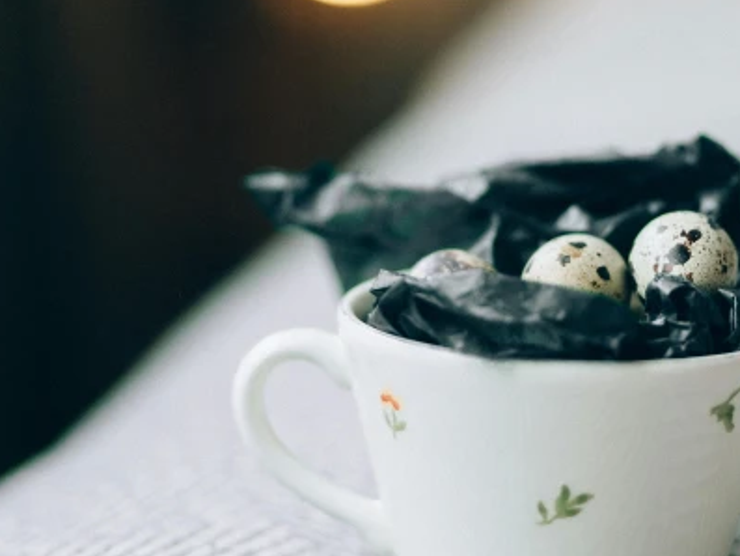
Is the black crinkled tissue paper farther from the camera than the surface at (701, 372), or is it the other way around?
the black crinkled tissue paper

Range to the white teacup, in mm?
474 mm

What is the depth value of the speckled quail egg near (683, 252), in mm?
513 mm

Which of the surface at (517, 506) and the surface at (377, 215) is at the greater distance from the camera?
the surface at (377, 215)

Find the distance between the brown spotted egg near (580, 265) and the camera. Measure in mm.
512 mm

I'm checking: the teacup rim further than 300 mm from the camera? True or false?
true

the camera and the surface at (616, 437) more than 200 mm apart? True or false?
true

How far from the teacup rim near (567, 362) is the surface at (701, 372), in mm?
30 mm

